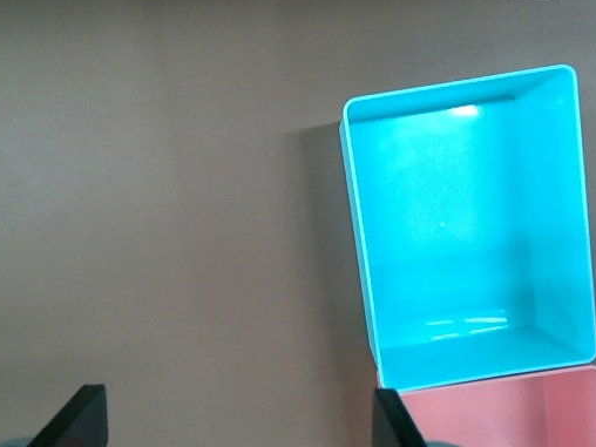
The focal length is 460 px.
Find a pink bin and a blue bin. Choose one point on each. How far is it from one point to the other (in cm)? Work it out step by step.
Pink bin: pixel (543, 419), depth: about 59.7 cm
Blue bin: pixel (465, 169), depth: about 56.4 cm
Offset across the image: about 34.8 cm
Depth offset = 59.7 - 56.4 = 3.3 cm
Distance = sqrt(offset across the image^2 + depth offset^2) = sqrt(34.8^2 + 3.3^2) = 35.0 cm
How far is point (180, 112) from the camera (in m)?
0.559
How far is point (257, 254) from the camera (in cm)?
57.6
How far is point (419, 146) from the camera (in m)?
0.561
